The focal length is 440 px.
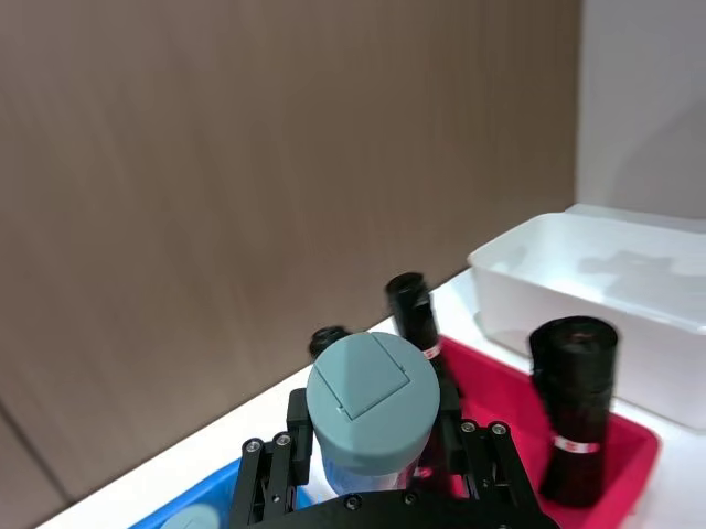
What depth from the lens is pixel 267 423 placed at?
519 mm

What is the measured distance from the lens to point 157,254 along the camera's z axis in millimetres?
452

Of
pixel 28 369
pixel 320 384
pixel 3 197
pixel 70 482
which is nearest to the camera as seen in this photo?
pixel 320 384

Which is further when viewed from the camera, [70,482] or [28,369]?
[70,482]

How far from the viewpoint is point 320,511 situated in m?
0.126

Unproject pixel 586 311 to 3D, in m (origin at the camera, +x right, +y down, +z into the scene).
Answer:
(0.232, 0.053, 0.435)

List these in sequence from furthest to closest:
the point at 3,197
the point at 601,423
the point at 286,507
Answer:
the point at 3,197 → the point at 601,423 → the point at 286,507

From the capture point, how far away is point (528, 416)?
419 mm

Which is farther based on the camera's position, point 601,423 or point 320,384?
point 601,423

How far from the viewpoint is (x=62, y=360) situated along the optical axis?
0.420 m

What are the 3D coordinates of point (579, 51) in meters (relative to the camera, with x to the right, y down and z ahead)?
(0.427, -0.395, 0.819)

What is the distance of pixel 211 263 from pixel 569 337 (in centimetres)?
36.8

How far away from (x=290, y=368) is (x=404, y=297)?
0.830ft

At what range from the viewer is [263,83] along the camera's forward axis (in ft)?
1.569

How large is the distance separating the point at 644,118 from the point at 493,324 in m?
0.527

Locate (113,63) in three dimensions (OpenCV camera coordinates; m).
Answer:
(-0.221, -0.178, 0.392)

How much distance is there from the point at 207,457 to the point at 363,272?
1.005ft

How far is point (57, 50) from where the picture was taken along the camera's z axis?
1.201 feet

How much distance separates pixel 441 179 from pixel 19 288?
1.799ft

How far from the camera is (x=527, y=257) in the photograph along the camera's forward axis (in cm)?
63.5

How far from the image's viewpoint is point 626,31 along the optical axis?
751mm

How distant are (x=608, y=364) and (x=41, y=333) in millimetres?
481

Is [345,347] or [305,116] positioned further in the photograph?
[305,116]
